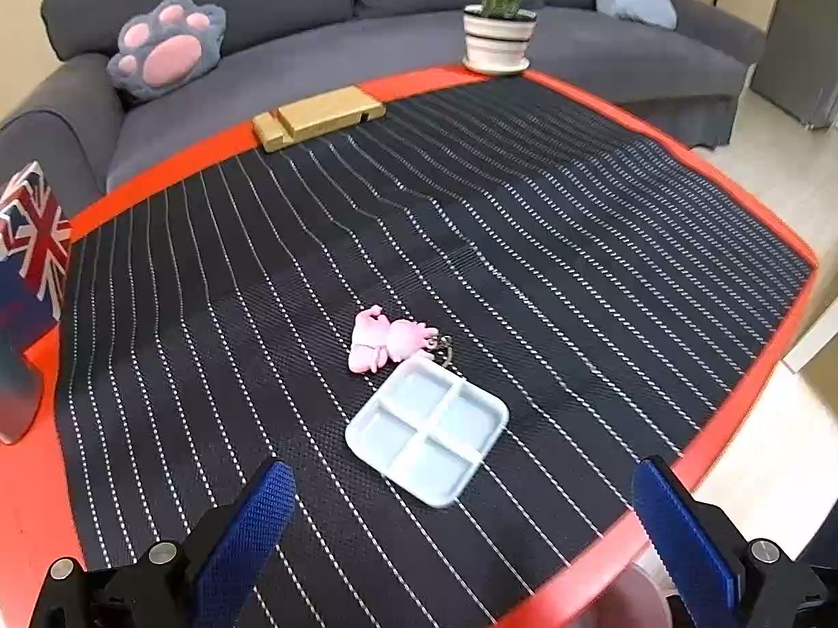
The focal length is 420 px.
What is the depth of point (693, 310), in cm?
24.8
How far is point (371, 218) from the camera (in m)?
0.27
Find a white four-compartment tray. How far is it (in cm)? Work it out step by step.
Pixel: (426, 429)
Edges: (373, 393), (481, 463)
Size in the image = sqrt((481 - 373)**2 + (463 - 393)**2) = 129 px
Real size ~ 5.7 cm
Depth = focal length * real size / size in the image = 420 * 5.7 / 129 = 18.6 cm
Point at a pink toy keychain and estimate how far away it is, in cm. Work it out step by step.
Pixel: (377, 337)
Edges: (352, 337), (436, 347)
Size in the image = sqrt((436 - 352)**2 + (347 - 337)**2) = 85 px
Real size ~ 4.3 cm
Depth = focal length * real size / size in the image = 420 * 4.3 / 85 = 21.2 cm
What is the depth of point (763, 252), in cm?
29.5
